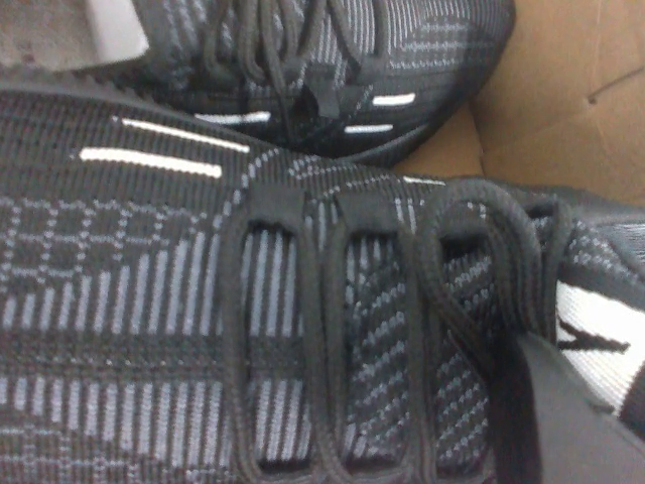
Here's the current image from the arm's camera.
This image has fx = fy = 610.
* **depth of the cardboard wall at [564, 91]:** 239 millimeters
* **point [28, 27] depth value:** 191 millimeters
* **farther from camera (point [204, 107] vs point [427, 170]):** point [427, 170]
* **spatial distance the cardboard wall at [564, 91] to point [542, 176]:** 35 millimeters
